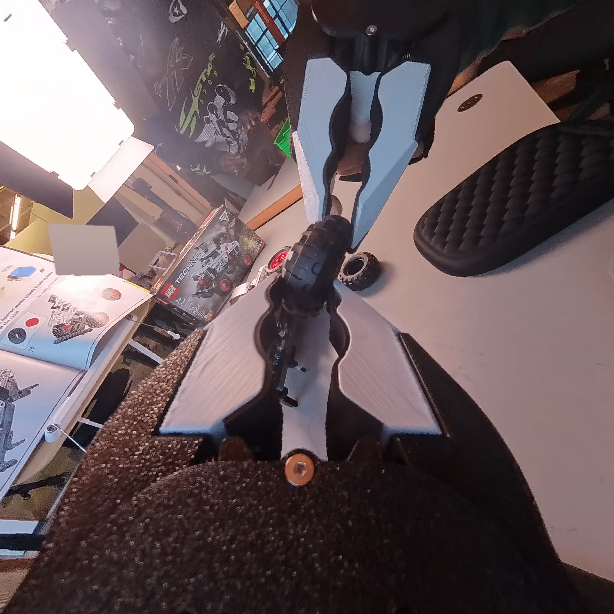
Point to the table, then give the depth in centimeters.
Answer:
[465,349], 22.0 centimeters

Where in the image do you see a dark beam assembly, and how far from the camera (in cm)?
(286,362), 31.0 cm

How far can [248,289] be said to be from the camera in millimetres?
356

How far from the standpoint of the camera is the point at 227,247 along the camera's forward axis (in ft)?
2.089

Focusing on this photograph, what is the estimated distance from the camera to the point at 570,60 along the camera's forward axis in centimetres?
71.9

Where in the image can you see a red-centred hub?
(277,261)

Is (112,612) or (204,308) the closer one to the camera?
(112,612)

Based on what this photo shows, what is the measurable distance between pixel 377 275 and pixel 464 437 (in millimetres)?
288

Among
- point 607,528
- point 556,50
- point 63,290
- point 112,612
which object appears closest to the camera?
point 112,612

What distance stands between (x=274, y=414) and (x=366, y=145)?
28.8 cm

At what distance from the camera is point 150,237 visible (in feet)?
6.211

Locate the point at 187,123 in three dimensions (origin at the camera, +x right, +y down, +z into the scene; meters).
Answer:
(-0.326, -0.501, 0.703)

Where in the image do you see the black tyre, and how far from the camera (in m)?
(312, 262), 0.121 m

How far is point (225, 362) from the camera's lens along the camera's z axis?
0.082m

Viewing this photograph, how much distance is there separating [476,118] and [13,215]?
17.687ft

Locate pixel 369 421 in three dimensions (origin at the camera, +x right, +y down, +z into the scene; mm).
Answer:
(16, 30, 66)

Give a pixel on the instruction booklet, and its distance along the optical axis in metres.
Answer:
(49, 315), 0.414 metres

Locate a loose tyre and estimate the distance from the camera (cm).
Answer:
[360, 270], 33.0 cm

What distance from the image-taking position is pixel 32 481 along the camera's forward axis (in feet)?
8.951

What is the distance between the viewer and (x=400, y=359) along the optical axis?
0.084 m

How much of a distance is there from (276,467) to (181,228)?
2.747 ft

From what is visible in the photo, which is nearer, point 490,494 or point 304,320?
point 490,494

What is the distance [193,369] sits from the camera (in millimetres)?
80
